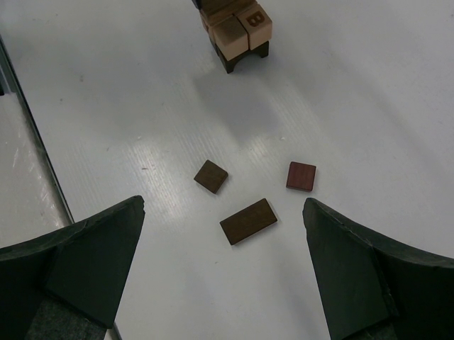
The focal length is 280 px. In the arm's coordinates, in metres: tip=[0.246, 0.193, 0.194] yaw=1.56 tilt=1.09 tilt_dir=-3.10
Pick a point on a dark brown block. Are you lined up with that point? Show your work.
Dark brown block: at (257, 216)
Going straight down, the gripper lands at: (244, 216)
Error right in the image ≈ 0.016 m
Error up in the image ≈ 0.000 m
Image right, in the arm's axes = (cos(yaw), sin(yaw)) = (cos(1.56), sin(1.56)) = (0.011, 1.000)
Image up, in the arm's axes = (-sin(yaw), cos(yaw)) = (-1.000, 0.011)
Move = error right × image right + error up × image up = 0.016 × (0.011, 1.000) + 0.000 × (-1.000, 0.011) = (0.000, 0.016) m
Target = tip + move = (0.246, 0.193) + (0.000, 0.016) = (0.246, 0.209) m
Length of the move = √(0.000² + 0.016²) = 0.016 m
Lined up (within 0.02 m)? 0.016 < 0.02, so yes
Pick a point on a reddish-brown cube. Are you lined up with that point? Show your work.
Reddish-brown cube: at (301, 173)
Going straight down, the gripper lands at: (244, 216)
Error right in the image ≈ 0.066 m
Error up in the image ≈ 0.048 m
Image right, in the arm's axes = (cos(yaw), sin(yaw)) = (cos(1.56), sin(1.56)) = (0.011, 1.000)
Image up, in the arm's axes = (-sin(yaw), cos(yaw)) = (-1.000, 0.011)
Move = error right × image right + error up × image up = 0.066 × (0.011, 1.000) + 0.048 × (-1.000, 0.011) = (-0.047, 0.067) m
Target = tip + move = (0.246, 0.193) + (-0.047, 0.067) = (0.199, 0.260) m
Length of the move = √((-0.047)² + 0.067²) = 0.082 m
Lined up (within 0.02 m)? 0.082 ≥ 0.02, so no
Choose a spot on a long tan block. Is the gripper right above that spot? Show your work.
Long tan block: at (257, 24)
Going straight down, the gripper lands at: (244, 216)
Error right in the image ≈ 0.021 m
Error up in the image ≈ 0.209 m
Image right, in the arm's axes = (cos(yaw), sin(yaw)) = (cos(1.56), sin(1.56)) = (0.011, 1.000)
Image up, in the arm's axes = (-sin(yaw), cos(yaw)) = (-1.000, 0.011)
Move = error right × image right + error up × image up = 0.021 × (0.011, 1.000) + 0.209 × (-1.000, 0.011) = (-0.209, 0.023) m
Target = tip + move = (0.246, 0.193) + (-0.209, 0.023) = (0.037, 0.216) m
Length of the move = √((-0.209)² + 0.023²) = 0.210 m
Lined up (within 0.02 m)? 0.210 ≥ 0.02, so no
